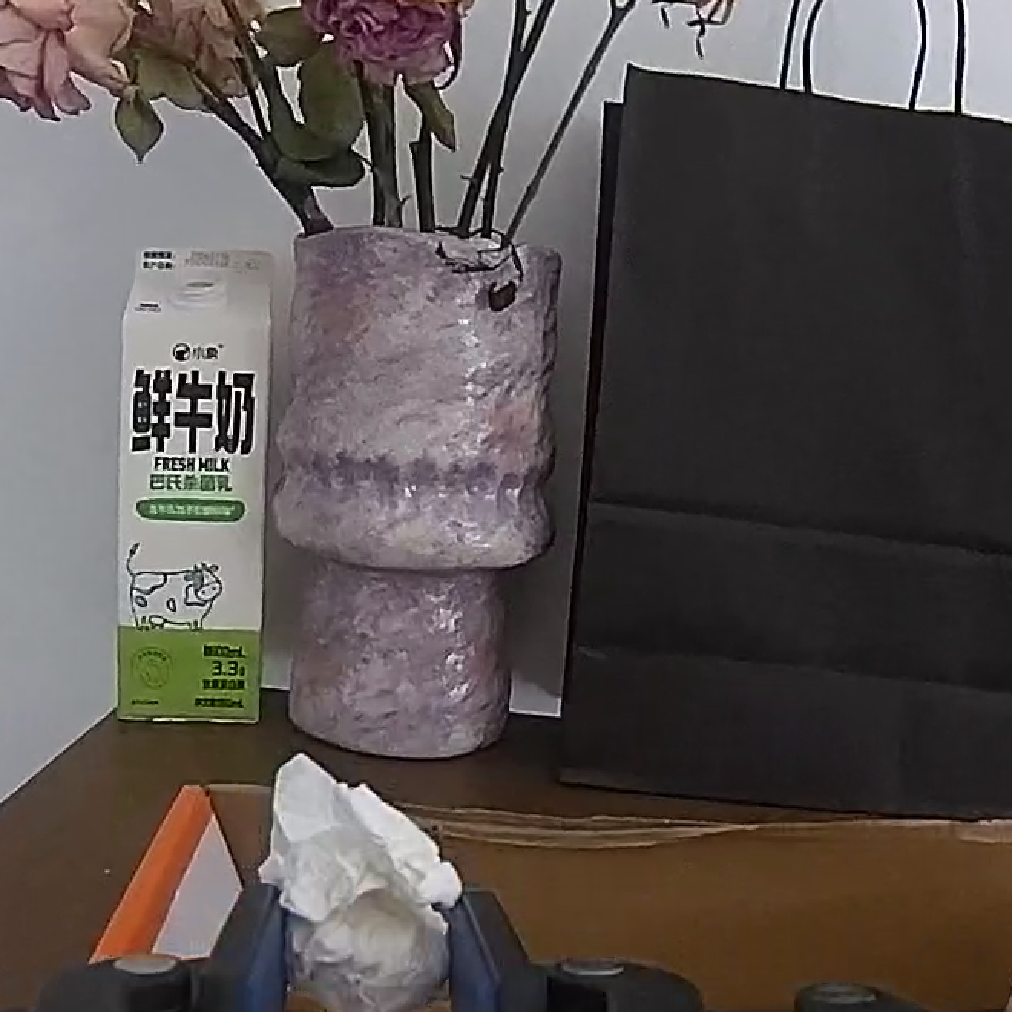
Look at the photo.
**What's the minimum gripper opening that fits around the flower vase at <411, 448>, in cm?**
12.3 centimeters.

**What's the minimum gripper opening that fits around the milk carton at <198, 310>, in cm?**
6.9 centimeters.

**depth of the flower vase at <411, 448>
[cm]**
48.8 centimeters.

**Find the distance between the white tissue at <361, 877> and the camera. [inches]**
5.5 inches.

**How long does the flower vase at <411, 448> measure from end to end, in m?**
0.240 meters.

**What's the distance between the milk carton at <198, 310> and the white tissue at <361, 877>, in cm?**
43.4 centimeters.

